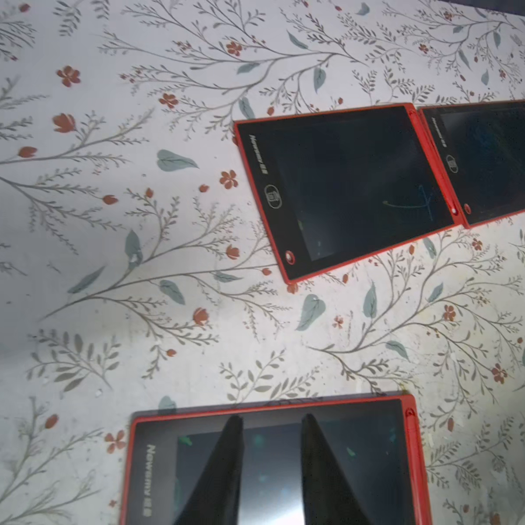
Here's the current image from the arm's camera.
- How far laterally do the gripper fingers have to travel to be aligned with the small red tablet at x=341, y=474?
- right: 1.7 cm
